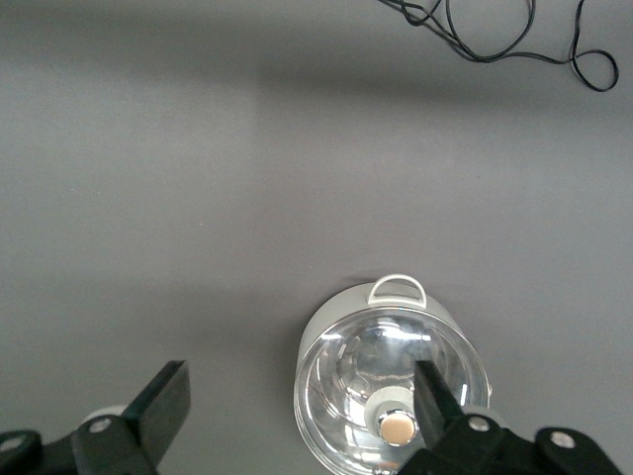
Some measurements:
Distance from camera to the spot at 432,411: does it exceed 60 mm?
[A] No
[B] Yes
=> B
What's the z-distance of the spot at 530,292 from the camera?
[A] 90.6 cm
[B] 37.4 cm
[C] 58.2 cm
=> C
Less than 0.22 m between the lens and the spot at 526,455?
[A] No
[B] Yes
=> B
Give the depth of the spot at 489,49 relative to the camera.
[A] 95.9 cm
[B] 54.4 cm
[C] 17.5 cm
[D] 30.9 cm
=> B
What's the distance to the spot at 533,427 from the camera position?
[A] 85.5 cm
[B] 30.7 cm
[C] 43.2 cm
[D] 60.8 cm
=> D
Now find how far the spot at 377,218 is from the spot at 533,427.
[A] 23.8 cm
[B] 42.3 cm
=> B
